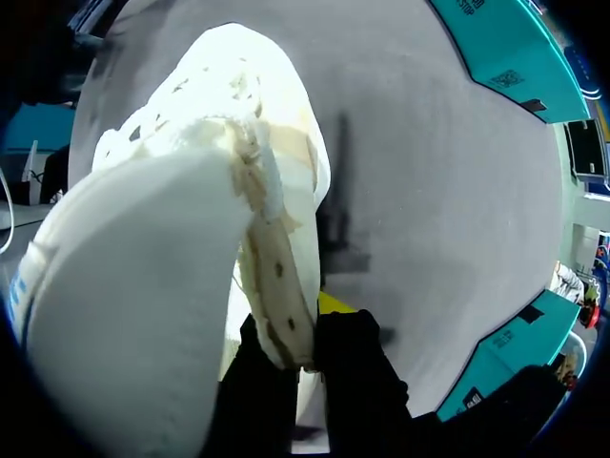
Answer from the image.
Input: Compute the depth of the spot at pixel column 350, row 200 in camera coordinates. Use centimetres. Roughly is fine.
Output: 15
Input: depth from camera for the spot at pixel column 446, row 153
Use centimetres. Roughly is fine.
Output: 15
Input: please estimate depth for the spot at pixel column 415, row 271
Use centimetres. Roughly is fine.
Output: 16
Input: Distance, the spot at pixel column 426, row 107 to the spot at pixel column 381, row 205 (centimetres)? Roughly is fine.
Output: 11
